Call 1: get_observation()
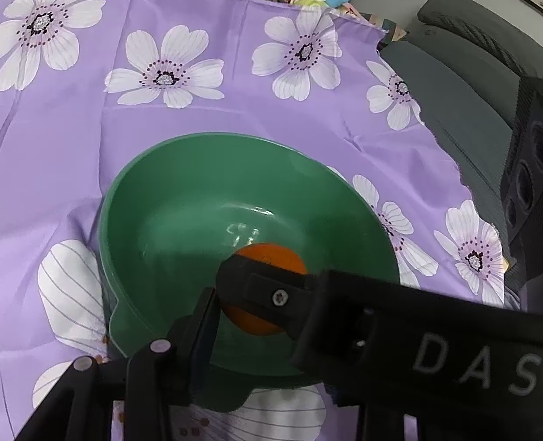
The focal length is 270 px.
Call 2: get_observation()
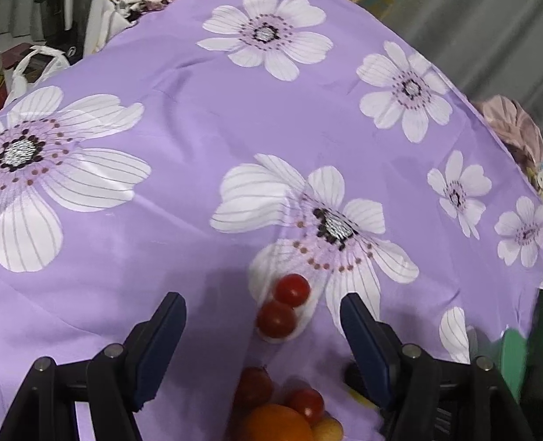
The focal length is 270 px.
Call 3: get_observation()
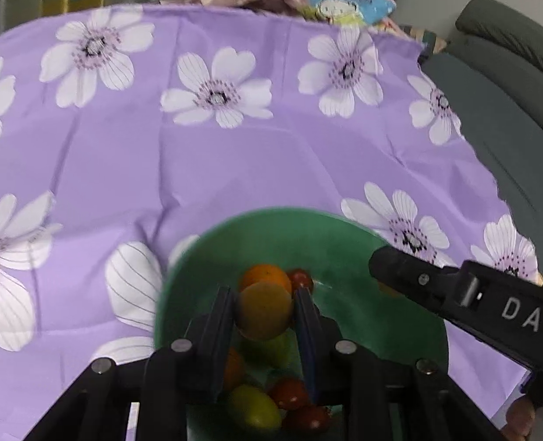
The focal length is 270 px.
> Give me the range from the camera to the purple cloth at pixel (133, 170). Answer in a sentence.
The purple cloth at pixel (133, 170) sits 29.9 centimeters from the camera.
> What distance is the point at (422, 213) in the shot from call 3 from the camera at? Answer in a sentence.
The estimated depth of the point at (422, 213) in the shot from call 3 from the camera is 42.1 centimeters.
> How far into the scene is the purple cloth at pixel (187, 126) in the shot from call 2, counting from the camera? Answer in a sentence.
The purple cloth at pixel (187, 126) in the shot from call 2 has a depth from the camera of 25.6 centimeters.
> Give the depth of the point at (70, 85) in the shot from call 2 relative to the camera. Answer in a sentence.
The distance from the camera to the point at (70, 85) in the shot from call 2 is 21.7 centimeters.
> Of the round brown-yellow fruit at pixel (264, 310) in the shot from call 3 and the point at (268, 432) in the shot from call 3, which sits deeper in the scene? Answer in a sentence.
Of the pair the round brown-yellow fruit at pixel (264, 310) in the shot from call 3 and the point at (268, 432) in the shot from call 3, the one farther out is the point at (268, 432) in the shot from call 3.
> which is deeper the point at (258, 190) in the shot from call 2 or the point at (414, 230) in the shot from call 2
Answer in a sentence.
Of the point at (258, 190) in the shot from call 2 and the point at (414, 230) in the shot from call 2, the one sitting further away is the point at (414, 230) in the shot from call 2.
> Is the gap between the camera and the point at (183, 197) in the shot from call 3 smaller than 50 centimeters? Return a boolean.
True
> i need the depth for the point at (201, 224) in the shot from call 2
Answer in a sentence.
Measured from the camera, the point at (201, 224) in the shot from call 2 is 20.6 centimeters away.
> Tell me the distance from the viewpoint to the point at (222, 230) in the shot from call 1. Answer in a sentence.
The depth of the point at (222, 230) in the shot from call 1 is 23.1 centimeters.
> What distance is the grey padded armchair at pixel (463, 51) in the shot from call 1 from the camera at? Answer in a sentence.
The estimated depth of the grey padded armchair at pixel (463, 51) in the shot from call 1 from the camera is 52.9 centimeters.
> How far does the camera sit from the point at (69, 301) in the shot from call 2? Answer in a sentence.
The camera sees the point at (69, 301) in the shot from call 2 at a depth of 12.4 centimeters.
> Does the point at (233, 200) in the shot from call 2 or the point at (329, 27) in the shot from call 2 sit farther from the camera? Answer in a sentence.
Between the point at (329, 27) in the shot from call 2 and the point at (233, 200) in the shot from call 2, the one that lies farther from the camera is the point at (329, 27) in the shot from call 2.
